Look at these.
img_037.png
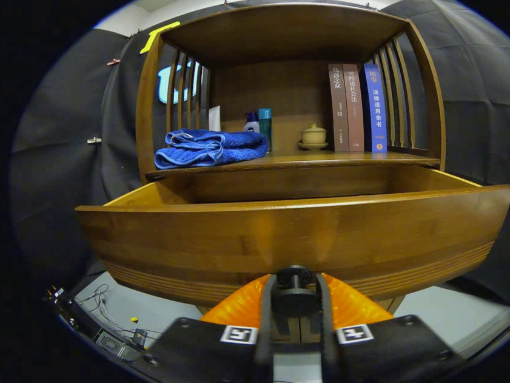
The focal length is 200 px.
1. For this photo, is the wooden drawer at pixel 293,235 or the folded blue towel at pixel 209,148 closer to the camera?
the wooden drawer
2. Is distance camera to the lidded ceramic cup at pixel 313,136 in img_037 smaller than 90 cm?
yes
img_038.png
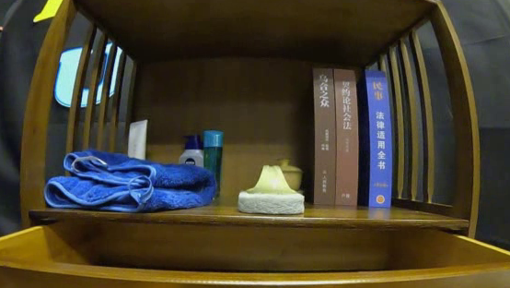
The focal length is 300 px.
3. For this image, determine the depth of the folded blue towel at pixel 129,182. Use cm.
29.9 cm
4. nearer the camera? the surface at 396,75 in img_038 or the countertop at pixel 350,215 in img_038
the countertop at pixel 350,215 in img_038
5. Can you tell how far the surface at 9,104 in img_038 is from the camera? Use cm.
94.4 cm
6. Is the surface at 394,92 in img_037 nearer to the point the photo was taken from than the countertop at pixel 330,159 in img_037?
no
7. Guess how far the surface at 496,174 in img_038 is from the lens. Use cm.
69.3 cm
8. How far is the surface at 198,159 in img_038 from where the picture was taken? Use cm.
57.6 cm
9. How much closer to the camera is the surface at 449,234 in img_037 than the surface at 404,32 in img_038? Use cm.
37.6 cm
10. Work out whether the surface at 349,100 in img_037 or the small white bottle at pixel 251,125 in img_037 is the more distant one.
the small white bottle at pixel 251,125 in img_037
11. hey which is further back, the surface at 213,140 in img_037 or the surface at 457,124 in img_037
the surface at 457,124 in img_037
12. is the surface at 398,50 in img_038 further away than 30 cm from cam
yes
